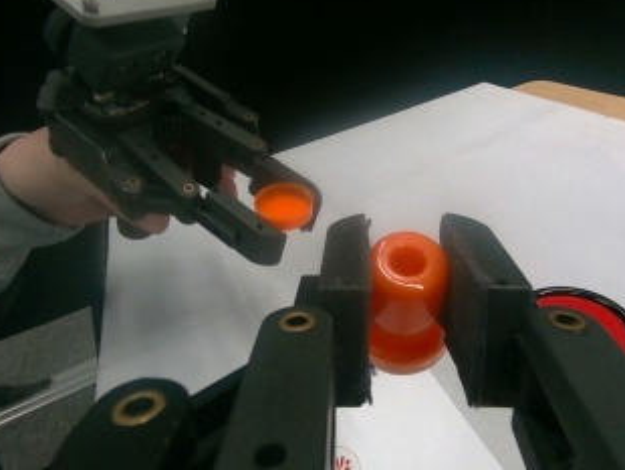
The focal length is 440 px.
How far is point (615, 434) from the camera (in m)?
0.048
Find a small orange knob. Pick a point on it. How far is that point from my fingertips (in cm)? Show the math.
Where the fingertips would meet: at (400, 253), depth ≈ 11.2 cm
Small orange knob: at (406, 257), depth ≈ 9.6 cm
Forward = object depth - fingertip depth = 9.6 - 11.2 = -1.6 cm
Right of the fingertips ≈ 0.0 cm
Down from the fingertips ≈ 0.0 cm
Total distance = sqrt(forward^2 + right^2 + down^2) = sqrt((-1.6)^2 + 0.0^2 + 0.0^2) = 1.6 cm
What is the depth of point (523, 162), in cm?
40.2
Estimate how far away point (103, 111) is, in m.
0.192
